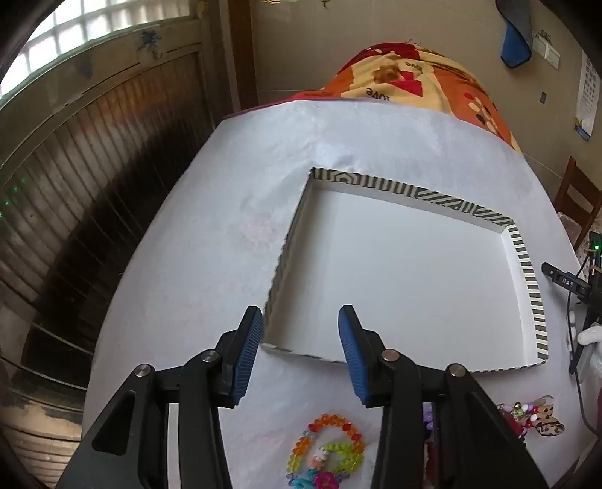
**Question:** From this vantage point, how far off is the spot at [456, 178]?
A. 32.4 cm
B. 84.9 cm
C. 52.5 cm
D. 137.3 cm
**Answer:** A.

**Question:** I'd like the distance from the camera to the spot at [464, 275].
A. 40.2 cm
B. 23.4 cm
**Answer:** B.

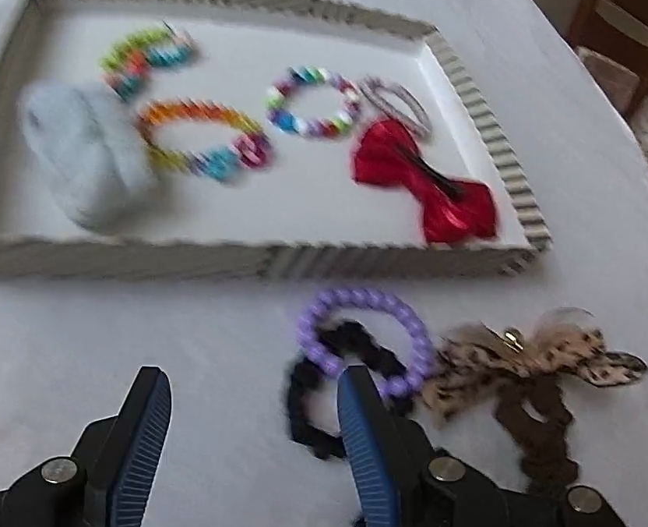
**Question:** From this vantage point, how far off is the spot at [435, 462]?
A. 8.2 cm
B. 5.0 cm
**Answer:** A.

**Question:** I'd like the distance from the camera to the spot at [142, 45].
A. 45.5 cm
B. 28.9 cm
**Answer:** B.

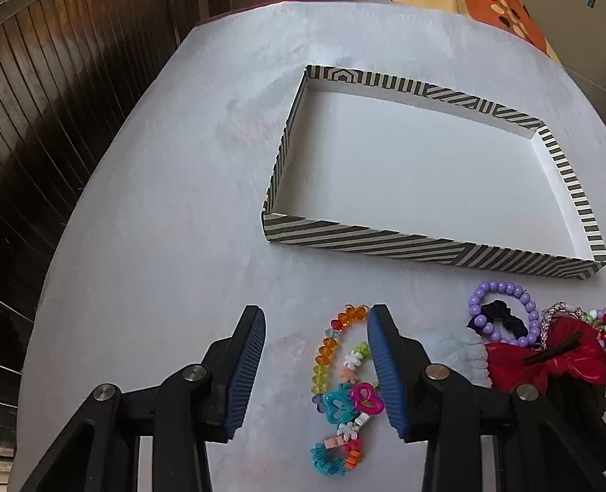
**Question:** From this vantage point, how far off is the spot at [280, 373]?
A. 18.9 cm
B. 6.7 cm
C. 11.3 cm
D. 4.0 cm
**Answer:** A.

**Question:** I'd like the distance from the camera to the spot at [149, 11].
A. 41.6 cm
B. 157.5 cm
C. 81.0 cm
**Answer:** A.

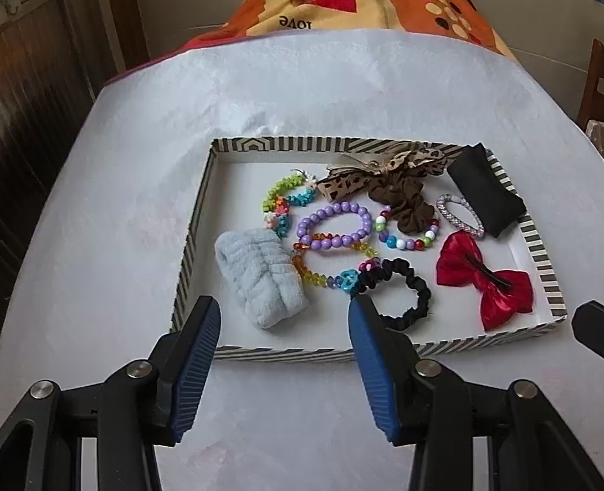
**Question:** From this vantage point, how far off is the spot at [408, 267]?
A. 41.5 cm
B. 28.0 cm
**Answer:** B.

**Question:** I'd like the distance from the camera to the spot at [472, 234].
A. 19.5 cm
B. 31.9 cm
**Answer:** B.

